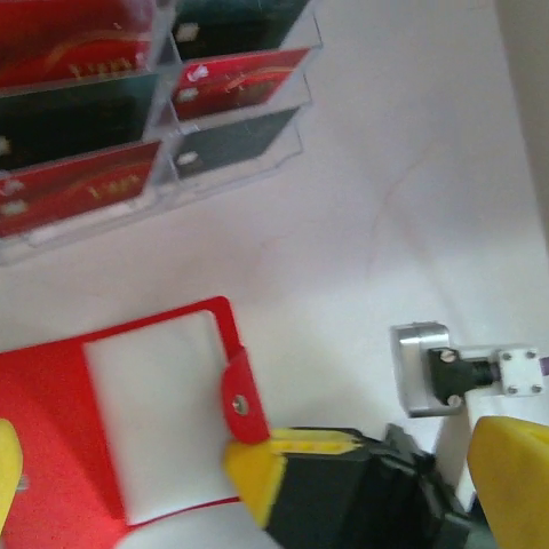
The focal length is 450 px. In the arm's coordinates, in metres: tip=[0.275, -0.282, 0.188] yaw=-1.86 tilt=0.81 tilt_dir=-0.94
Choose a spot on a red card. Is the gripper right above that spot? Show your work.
Red card: pixel (223, 85)
Where the gripper would land: (72, 387)
Offset right in the image ≈ 0.061 m
Offset up in the image ≈ 0.161 m
Image right, in the arm's axes = (cos(yaw), sin(yaw)) = (cos(-1.86), sin(-1.86)) = (-0.285, -0.958)
Image up, in the arm's axes = (-sin(yaw), cos(yaw)) = (0.958, -0.285)
Move = offset right × image right + offset up × image up = 0.061 × (-0.285, -0.958) + 0.161 × (0.958, -0.285) = (0.137, -0.104) m
Target = tip + move = (0.275, -0.282) + (0.137, -0.104) = (0.412, -0.386) m
Distance to move = √(0.137² + (-0.104)²) = 0.172 m
Lined up (within 0.02 m)? 0.172 ≥ 0.02, so no
